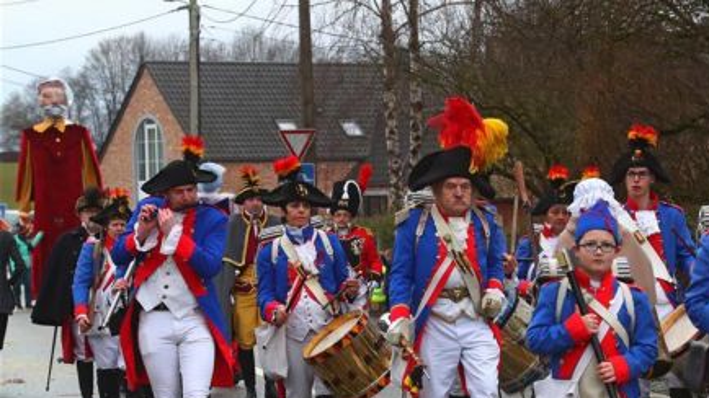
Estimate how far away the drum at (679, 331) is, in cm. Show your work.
Endpoints: (665, 316), (684, 349)
Real size ≈ 22.6 cm
Size in the image = √((684 - 665)² + (349 - 316)²) = 38 px
Focal length ≈ 1610 px
Depth = focal length · real size / size in the image = 1610 · 22.6 / 38 = 957.5 cm
